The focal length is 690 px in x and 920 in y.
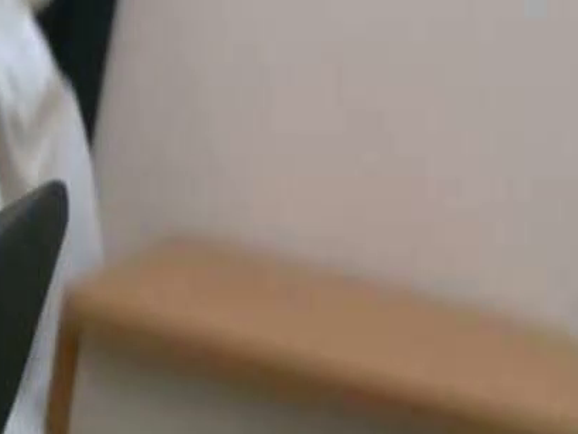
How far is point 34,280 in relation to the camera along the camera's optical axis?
111mm

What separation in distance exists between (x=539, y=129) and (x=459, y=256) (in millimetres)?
123

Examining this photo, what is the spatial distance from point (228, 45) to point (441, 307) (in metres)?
0.29

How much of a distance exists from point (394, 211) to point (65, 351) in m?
0.40

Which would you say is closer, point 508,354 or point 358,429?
point 358,429

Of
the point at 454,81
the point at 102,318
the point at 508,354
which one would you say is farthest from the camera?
the point at 454,81

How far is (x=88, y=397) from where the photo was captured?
0.38m

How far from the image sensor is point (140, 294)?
403 mm

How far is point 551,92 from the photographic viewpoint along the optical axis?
69.0 centimetres

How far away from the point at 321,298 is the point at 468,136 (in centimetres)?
24.3

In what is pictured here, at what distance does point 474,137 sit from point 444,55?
6.8 centimetres

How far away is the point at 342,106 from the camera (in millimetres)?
699

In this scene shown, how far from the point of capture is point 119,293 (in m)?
0.40

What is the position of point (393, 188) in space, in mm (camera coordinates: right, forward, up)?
(106, 700, 22)

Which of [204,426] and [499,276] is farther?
[499,276]

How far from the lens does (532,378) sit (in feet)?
1.51

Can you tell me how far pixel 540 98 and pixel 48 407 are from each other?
0.52 meters

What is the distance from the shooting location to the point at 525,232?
0.70 m

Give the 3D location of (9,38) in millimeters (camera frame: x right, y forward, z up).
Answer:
(-197, 482, 94)

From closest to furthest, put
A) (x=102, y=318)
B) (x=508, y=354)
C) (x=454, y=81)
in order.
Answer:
(x=102, y=318) < (x=508, y=354) < (x=454, y=81)

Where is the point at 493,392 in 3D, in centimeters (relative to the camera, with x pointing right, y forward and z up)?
(11.5, 39.3, -7.3)

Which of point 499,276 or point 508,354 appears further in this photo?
point 499,276

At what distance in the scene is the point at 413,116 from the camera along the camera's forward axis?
69.6cm
